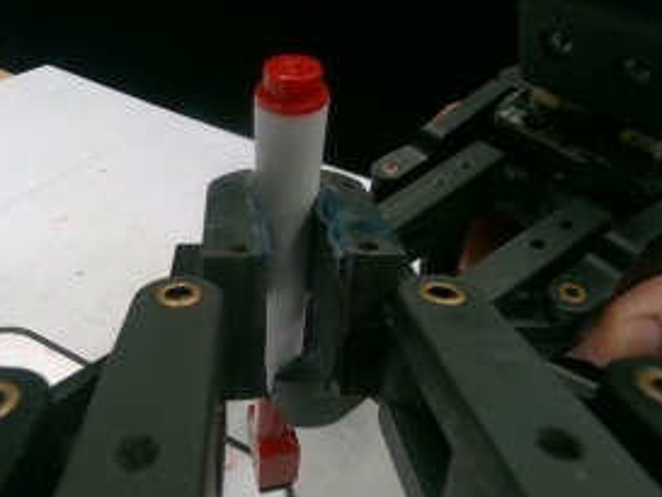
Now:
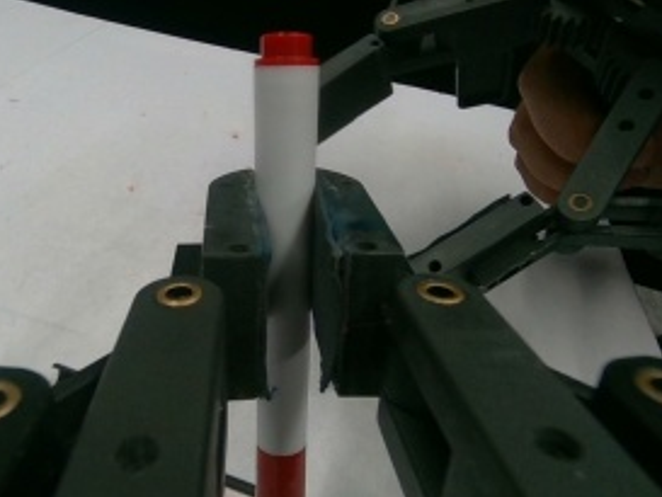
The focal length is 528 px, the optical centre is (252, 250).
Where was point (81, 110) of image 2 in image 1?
[152, 184]
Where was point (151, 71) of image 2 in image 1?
[206, 158]
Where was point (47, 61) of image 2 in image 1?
[128, 142]
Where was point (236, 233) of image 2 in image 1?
on the gripper
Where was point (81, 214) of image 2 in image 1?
[148, 262]
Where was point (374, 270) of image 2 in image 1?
on the gripper
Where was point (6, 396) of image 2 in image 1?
on the gripper
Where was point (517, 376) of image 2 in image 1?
on the gripper
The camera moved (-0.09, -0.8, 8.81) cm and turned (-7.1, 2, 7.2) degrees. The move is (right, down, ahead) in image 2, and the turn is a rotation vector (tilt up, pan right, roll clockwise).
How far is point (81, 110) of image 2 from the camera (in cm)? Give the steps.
Match in image 1: (152, 184)
Lens distortion: small
With the camera's turn undone = (152, 184) rotated by (7.1, -2, -7.2) degrees = (118, 130)
Shift in x = 118 - 81 = 37 px
Pixels from centre = 118 - 252 = -134 px
Depth = (focal length * move right - pixels from centre * move ahead) / shift = (528 * (-0.09) - (-134) * 8.81) / 37 = (-47.52 - (-1180.54)) / 37 = 1133.02 / 37 = 30.6 cm
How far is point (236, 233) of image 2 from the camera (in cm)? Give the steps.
Match in image 1: it moves with the camera, so can't triangulate
Depth ~ 8.5 cm
